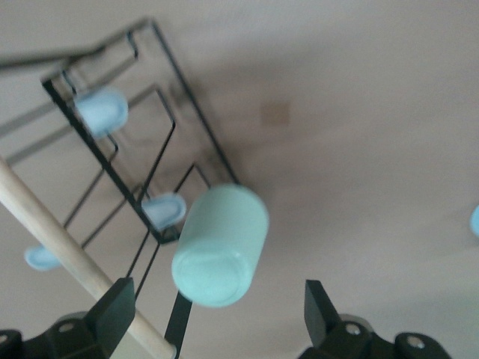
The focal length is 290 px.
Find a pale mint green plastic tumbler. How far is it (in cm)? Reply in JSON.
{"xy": [225, 229], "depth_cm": 22.0}
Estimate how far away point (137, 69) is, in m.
0.28
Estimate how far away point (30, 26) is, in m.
0.27
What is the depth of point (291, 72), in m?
0.28
